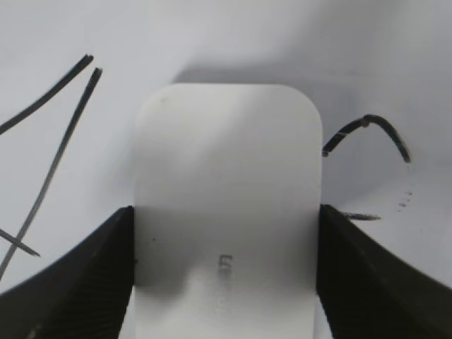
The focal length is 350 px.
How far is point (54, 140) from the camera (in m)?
0.152
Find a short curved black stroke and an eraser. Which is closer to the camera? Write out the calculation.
Short curved black stroke: at (388, 128), depth ~ 14.8 cm
Eraser: at (226, 162), depth ~ 11.3 cm
Comparison: 11.3 < 14.8
Closer: eraser
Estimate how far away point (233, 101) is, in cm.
11.3
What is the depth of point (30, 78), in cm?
14.7
